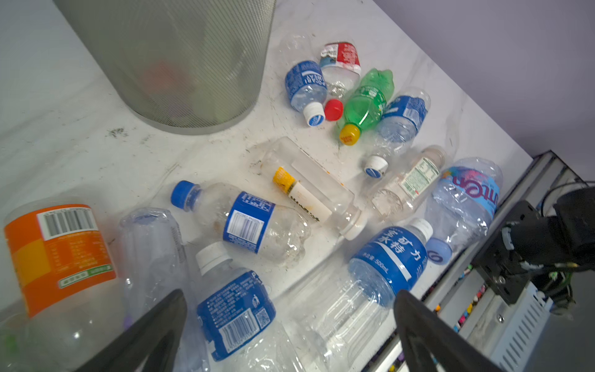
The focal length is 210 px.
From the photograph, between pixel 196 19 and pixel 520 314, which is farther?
pixel 520 314

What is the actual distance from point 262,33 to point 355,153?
0.724ft

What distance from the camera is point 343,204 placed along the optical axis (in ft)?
0.851

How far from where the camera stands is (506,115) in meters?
0.522

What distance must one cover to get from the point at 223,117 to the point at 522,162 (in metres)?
0.622

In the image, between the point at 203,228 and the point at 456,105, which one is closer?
the point at 203,228

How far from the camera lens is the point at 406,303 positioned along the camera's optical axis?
0.088 metres

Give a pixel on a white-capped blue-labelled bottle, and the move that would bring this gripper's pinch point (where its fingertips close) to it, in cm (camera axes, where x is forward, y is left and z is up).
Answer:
(234, 309), offset (8.6, 5.1, -5.2)

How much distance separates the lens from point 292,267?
266mm

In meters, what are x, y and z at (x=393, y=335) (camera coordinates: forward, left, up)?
(0.275, -0.133, -0.188)

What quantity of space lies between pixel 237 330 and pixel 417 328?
14.9 cm

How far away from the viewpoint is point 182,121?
28.1 cm

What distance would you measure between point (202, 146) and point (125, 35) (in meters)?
0.142

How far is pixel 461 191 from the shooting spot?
0.318 m

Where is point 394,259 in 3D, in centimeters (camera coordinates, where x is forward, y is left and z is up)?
(23.2, -11.3, -7.9)

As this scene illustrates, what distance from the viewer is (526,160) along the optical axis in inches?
18.27

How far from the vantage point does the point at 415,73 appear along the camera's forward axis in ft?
1.650

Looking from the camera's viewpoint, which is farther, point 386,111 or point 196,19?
point 386,111
